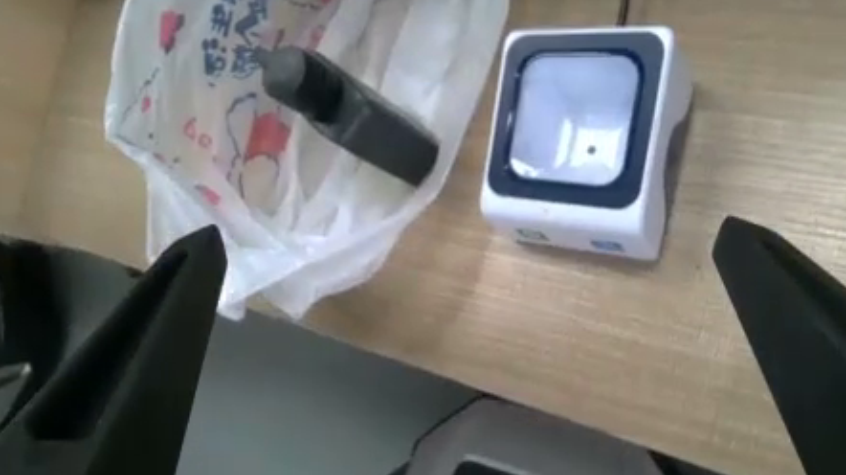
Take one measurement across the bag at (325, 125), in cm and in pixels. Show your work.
Physical size ≈ 23.3 cm
Edges: (106, 125), (466, 125)
Apparent size = 466 - 106 = 360 px
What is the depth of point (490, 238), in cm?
39.1
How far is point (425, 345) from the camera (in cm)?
40.2
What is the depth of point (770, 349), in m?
0.102
